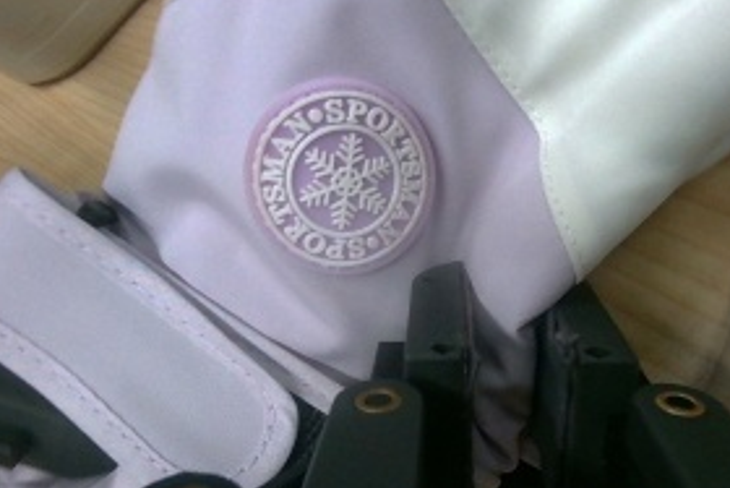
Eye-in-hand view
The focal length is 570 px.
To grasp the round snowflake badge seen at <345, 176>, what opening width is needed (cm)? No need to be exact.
3
